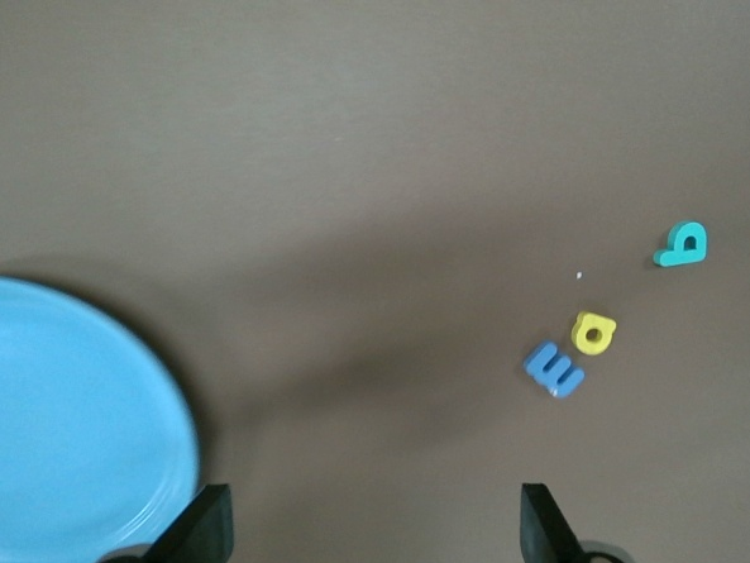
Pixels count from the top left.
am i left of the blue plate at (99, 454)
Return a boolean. false
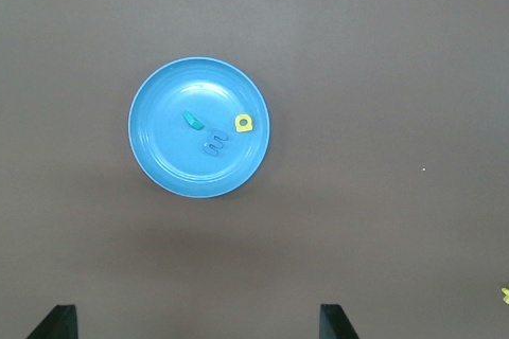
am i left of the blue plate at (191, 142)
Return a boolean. false
